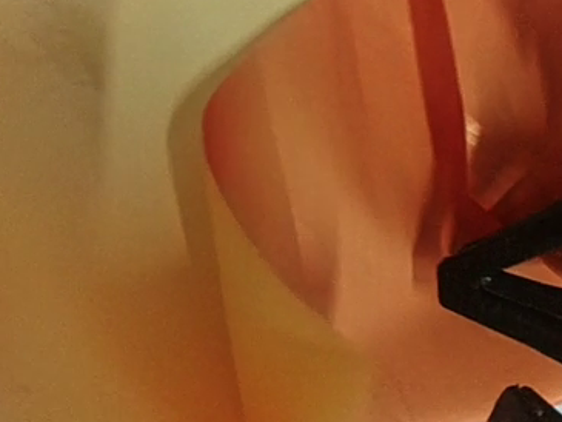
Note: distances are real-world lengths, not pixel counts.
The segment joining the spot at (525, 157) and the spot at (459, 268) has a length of 4.9cm.
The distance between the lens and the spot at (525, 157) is 17.0cm.
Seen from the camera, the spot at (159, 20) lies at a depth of 16.3cm.
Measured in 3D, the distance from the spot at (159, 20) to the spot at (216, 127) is 4.1cm.
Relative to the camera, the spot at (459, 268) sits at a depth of 15.7cm.
